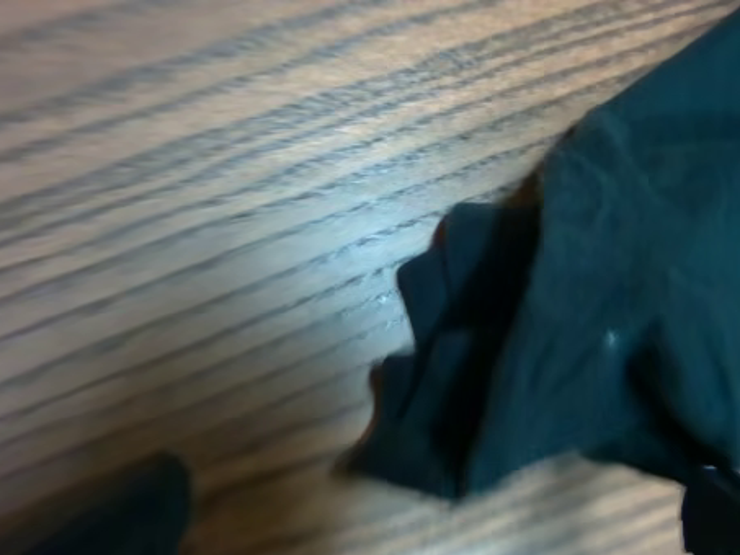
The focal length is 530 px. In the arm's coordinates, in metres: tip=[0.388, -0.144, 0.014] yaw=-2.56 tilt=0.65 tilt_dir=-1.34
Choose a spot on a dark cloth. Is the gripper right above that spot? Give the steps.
Dark cloth: at (721, 315)
Where the gripper would land: (408, 461)
Gap right in the image ≈ 0.084 m
Gap up in the image ≈ 0.035 m
Image right, in the arm's axes = (cos(yaw), sin(yaw)) = (cos(-2.56), sin(-2.56)) = (-0.836, -0.549)
Image up, in the arm's axes = (-sin(yaw), cos(yaw)) = (0.549, -0.836)
Move = gap right × image right + gap up × image up = 0.084 × (-0.836, -0.549) + 0.035 × (0.549, -0.836) = (-0.051, -0.075) m
Goal = tip + move = (0.388, -0.144) + (-0.051, -0.075) = (0.337, -0.219) m
Length of the move = √((-0.051)² + (-0.075)²) = 0.091 m
Lined up (within 0.02 m)? 0.091 ≥ 0.02, so no
